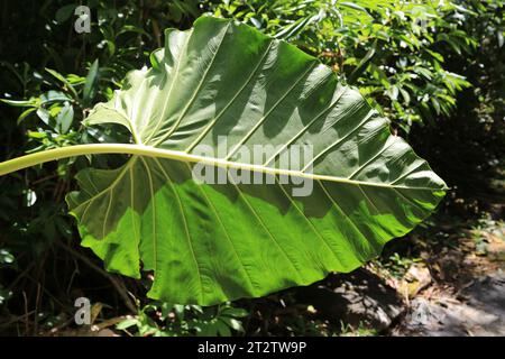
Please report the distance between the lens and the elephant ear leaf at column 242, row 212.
Approximately 1706 millimeters.
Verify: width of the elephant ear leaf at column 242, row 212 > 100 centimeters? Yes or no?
No.
